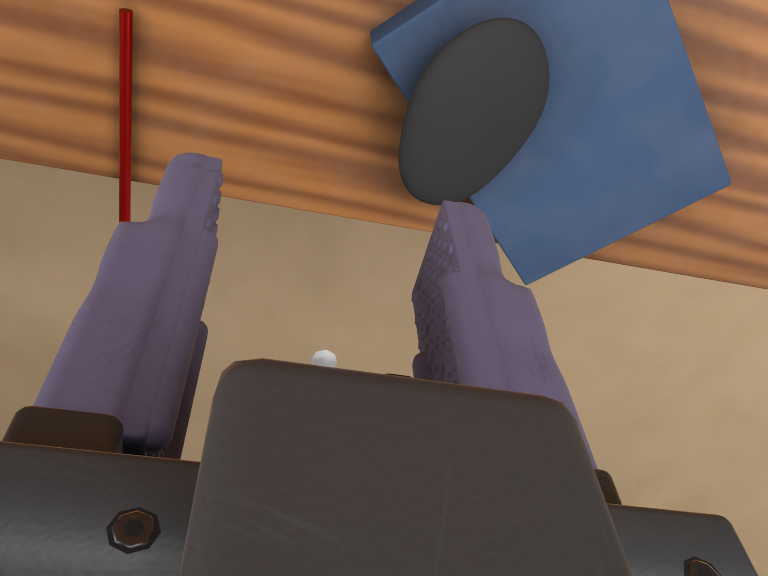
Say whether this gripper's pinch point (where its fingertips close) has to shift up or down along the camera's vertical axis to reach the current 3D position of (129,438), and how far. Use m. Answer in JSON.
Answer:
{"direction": "down", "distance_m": 0.032}

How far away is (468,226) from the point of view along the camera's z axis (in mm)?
145

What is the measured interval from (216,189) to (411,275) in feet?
4.527

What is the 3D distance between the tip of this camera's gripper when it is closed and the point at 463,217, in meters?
0.032

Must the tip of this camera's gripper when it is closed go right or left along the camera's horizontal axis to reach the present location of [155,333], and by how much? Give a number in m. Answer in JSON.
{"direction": "left", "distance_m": 0.020}

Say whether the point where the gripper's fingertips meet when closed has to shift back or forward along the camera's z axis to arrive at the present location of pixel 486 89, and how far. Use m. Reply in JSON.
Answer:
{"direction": "forward", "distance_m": 0.230}

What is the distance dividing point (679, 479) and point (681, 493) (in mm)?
76

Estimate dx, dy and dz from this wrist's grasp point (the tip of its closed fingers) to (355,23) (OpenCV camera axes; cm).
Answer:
(-0.4, -15.1, 26.6)

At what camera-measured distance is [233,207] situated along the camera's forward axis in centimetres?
138.5

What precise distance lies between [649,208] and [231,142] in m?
0.297

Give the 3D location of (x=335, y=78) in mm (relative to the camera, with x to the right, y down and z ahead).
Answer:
(-32, -136, 444)

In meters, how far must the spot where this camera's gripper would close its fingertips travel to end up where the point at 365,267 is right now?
1.339

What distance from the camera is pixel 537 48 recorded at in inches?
15.25

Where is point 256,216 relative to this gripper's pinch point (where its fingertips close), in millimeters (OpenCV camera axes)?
(-248, -134, 1244)

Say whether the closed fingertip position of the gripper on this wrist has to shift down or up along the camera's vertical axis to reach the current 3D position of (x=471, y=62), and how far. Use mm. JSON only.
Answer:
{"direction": "up", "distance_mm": 111}

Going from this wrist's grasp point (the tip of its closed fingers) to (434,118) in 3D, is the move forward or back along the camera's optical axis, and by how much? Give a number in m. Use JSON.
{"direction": "forward", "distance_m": 0.238}

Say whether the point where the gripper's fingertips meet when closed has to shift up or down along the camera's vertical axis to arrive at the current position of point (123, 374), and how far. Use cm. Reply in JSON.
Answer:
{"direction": "down", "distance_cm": 2.5}

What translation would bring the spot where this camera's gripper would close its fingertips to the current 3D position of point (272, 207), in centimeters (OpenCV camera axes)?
(-21.3, -15.1, 123.3)

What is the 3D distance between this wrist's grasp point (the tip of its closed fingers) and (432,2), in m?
0.286

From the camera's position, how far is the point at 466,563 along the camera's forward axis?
45mm
